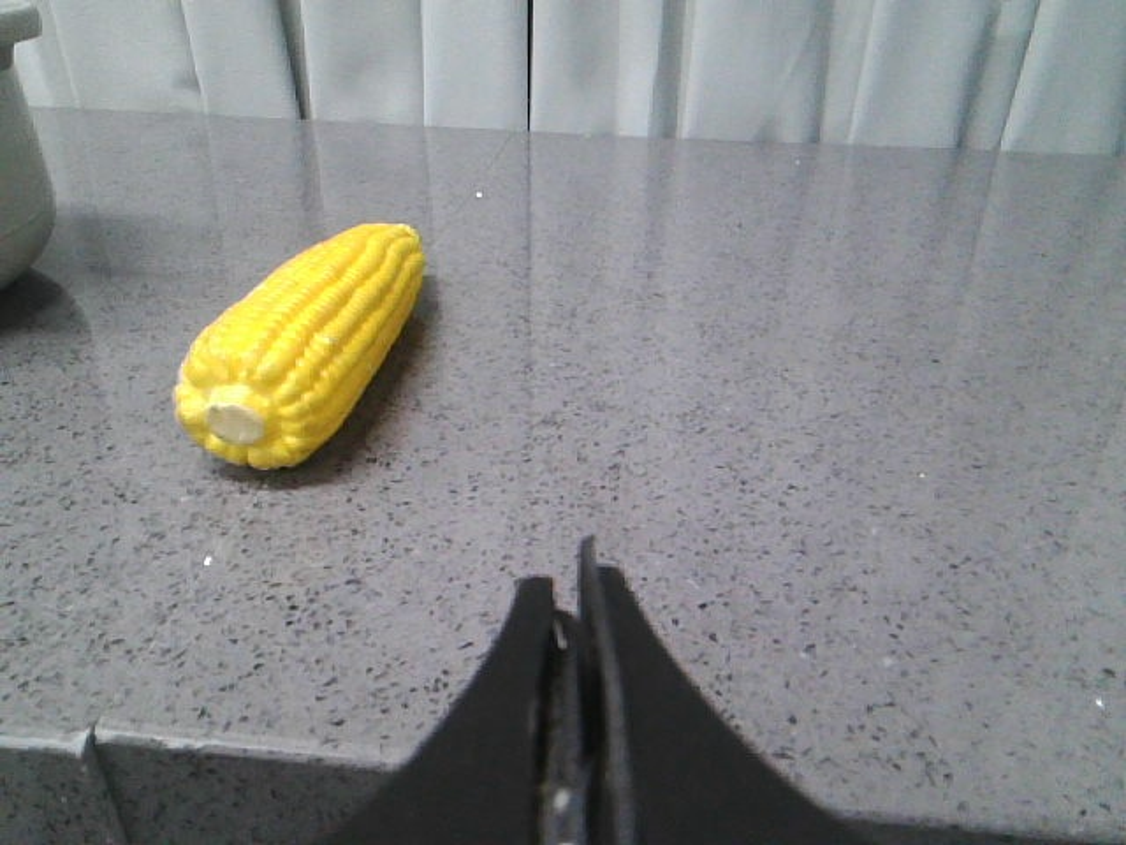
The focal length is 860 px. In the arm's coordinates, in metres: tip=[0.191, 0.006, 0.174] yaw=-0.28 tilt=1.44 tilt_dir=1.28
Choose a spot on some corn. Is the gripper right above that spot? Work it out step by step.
Corn: pixel (278, 370)
Spot straight below the gripper: below the picture
Error right in the picture ~ -0.086 m
Error up in the picture ~ 0.144 m
Picture right, in the arm's axes = (cos(yaw), sin(yaw)) = (cos(-0.28), sin(-0.28)) = (0.961, -0.276)
Picture up, in the arm's axes = (-sin(yaw), cos(yaw)) = (0.276, 0.961)
Move = error right * picture right + error up * picture up = -0.086 * (0.961, -0.276) + 0.144 * (0.276, 0.961) = (-0.043, 0.162) m
Target = tip + move = (0.191, 0.006) + (-0.043, 0.162) = (0.148, 0.168) m
Distance to move = sqrt((-0.043)**2 + 0.162**2) = 0.168 m
Lined up (within 0.02 m)? 0.168 >= 0.02, so no
